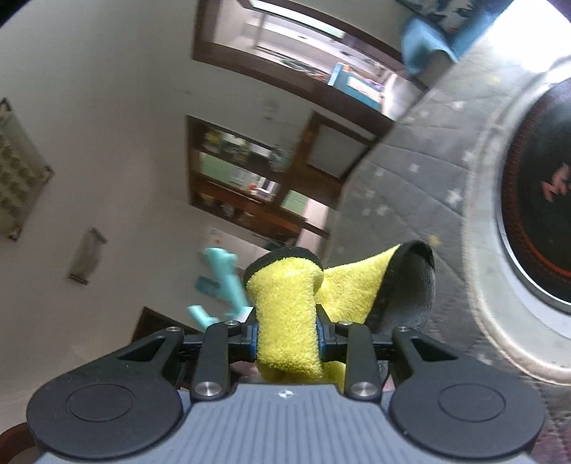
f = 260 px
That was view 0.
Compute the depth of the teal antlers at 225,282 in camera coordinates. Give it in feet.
0.7 feet
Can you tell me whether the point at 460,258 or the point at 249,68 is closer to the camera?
the point at 460,258
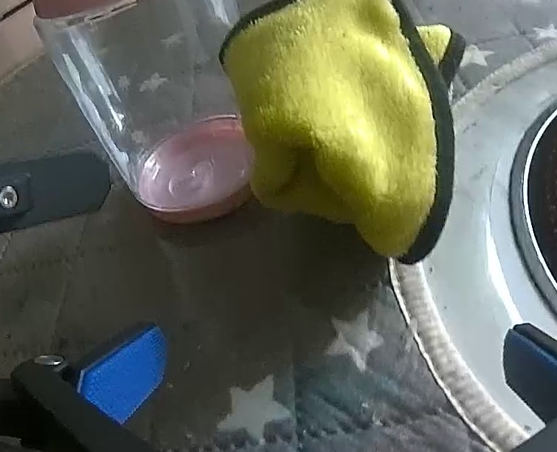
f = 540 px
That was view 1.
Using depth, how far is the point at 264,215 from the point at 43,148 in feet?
0.6 feet
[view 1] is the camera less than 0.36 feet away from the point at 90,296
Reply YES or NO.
NO
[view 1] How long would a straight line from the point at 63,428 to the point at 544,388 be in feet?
0.3 feet
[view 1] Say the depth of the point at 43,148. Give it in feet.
1.1 feet
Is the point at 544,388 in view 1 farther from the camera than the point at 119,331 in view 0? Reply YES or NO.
NO
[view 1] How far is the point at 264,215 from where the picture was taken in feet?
0.8 feet
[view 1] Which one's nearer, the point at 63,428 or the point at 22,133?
the point at 63,428
